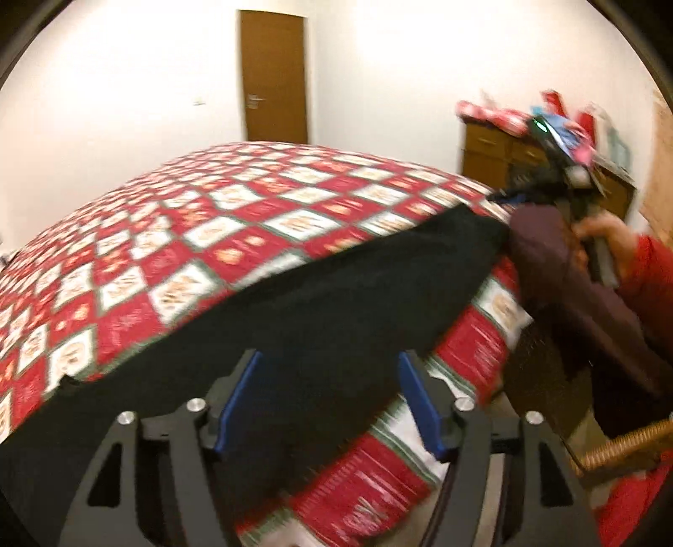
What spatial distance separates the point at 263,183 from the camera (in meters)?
0.546

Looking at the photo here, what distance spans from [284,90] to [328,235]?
2788mm

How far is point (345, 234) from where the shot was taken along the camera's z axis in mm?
342

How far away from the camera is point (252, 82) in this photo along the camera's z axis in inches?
73.99

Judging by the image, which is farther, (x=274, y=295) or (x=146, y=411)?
(x=274, y=295)

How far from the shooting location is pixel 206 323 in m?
0.212

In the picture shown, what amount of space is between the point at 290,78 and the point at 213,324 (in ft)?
9.873

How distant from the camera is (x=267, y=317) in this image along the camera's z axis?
8.83 inches

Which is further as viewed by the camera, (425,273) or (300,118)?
(300,118)

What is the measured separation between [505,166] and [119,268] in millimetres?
1770

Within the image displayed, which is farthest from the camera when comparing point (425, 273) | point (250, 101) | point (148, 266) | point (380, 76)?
point (250, 101)

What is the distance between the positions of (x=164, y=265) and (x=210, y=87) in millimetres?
2424

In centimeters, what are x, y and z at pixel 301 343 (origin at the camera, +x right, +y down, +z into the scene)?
(-2.2, 4.6, 20.8)

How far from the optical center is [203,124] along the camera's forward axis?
182.5 cm

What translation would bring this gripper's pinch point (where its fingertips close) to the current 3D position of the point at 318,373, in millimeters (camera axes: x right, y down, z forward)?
(-8, 31, 59)

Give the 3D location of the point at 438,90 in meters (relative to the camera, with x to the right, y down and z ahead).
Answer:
(0.904, -1.634, 1.530)

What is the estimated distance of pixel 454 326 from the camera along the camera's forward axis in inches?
9.52

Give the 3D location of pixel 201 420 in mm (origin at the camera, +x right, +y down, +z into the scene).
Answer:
(-44, 46, 73)

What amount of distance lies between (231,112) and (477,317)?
2.680 m

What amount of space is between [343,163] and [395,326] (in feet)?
1.897

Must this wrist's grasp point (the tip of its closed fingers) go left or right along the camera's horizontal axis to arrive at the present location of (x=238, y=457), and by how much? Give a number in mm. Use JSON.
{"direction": "left", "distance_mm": 60}

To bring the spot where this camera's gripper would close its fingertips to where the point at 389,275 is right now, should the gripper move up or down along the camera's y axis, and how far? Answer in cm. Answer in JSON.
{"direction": "up", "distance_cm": 4.8}

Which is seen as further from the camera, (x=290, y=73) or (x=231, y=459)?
(x=290, y=73)

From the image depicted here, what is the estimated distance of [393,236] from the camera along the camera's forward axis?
0.331 m

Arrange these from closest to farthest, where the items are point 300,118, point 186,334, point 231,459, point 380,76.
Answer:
point 231,459
point 186,334
point 380,76
point 300,118

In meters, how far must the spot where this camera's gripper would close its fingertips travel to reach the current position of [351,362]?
0.075

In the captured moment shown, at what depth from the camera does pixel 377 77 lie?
1.806 metres
